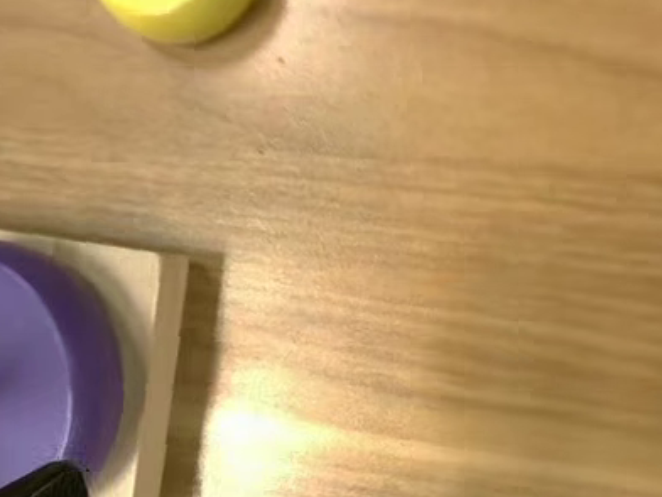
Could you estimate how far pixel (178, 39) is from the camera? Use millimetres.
~191mm
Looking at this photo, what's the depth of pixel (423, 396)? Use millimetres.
~176mm
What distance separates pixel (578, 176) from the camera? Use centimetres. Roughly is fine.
~17cm
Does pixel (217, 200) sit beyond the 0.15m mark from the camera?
Yes
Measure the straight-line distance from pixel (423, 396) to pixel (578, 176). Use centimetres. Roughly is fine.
~7cm
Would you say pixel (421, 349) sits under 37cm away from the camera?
Yes
